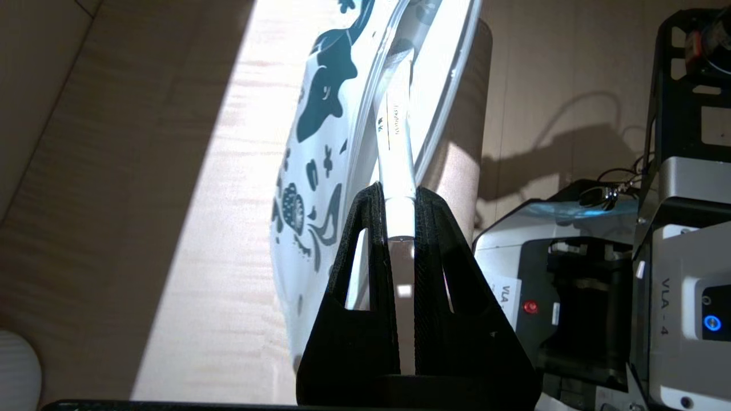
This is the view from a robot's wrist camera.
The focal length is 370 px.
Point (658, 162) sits 0.443 m from the camera.
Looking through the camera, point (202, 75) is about 0.312 m away.
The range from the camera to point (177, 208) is 0.282 m.
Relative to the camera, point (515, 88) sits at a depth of 1.086 m.
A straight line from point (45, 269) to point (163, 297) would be 0.099 m long.
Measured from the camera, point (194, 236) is 0.274 m away.
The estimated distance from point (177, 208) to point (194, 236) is 0.027 m.
